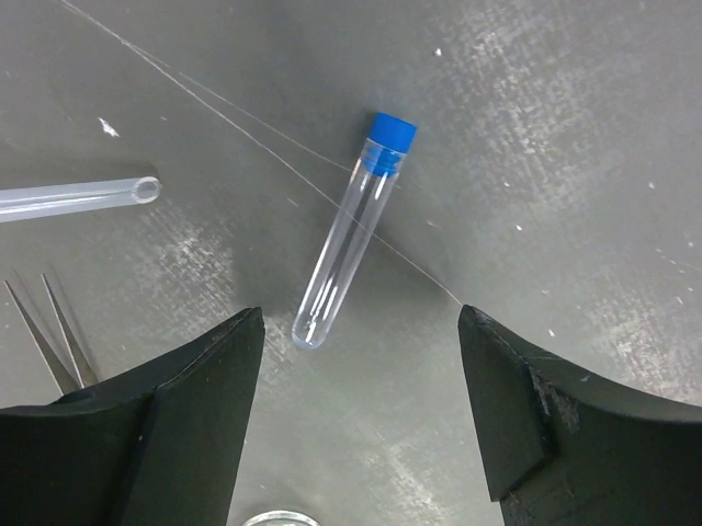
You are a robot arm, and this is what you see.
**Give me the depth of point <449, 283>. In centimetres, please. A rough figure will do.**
16 centimetres.

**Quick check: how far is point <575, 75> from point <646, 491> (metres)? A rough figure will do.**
0.12 metres.

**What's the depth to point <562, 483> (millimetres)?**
72 millimetres.

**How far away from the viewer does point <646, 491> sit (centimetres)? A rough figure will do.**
6 centimetres.

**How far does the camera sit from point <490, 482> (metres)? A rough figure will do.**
0.11 metres.

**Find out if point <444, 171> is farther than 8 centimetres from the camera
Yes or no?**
Yes.

